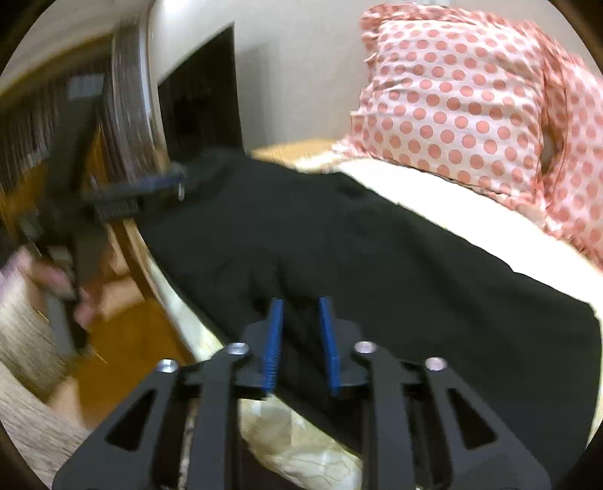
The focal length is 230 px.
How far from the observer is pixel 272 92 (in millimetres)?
798

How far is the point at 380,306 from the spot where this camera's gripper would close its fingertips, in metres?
0.06

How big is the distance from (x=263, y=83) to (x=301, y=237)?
2.960 feet

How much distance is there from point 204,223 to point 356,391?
245mm

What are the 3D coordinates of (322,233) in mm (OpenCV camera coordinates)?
(21, -11, 230)

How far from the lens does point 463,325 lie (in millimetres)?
130

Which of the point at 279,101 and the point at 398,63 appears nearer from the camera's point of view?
the point at 398,63

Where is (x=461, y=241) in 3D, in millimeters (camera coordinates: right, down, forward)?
(158, -3, 191)

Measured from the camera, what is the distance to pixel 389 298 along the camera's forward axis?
16.0cm

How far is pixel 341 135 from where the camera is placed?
690 millimetres

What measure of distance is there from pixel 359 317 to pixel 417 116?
1.393 ft

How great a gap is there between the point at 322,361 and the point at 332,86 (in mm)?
761

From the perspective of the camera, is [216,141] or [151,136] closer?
[216,141]

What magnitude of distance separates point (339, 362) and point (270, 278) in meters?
0.12

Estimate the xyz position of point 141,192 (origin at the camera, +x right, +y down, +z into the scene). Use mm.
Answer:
(-101, -33, 119)

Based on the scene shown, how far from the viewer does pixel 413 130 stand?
1.270ft

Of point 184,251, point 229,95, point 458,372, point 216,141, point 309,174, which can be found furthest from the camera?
point 216,141

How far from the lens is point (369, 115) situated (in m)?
0.46

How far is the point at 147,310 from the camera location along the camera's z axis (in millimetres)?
610

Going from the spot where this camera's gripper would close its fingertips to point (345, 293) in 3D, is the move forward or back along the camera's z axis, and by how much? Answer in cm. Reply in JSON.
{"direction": "forward", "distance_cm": 3.8}

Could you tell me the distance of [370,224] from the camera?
23.1 centimetres

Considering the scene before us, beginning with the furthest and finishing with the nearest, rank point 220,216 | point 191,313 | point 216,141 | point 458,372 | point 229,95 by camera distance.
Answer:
point 216,141 > point 229,95 > point 220,216 > point 191,313 > point 458,372

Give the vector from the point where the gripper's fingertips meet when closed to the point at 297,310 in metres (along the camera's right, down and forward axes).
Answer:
(-0.003, 0.009, 0.028)

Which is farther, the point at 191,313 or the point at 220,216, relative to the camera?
the point at 220,216

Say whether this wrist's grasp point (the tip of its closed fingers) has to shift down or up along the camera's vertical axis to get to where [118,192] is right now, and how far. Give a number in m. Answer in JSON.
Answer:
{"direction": "up", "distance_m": 0.069}

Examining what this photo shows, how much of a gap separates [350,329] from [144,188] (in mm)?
141

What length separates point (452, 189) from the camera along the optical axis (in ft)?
1.11
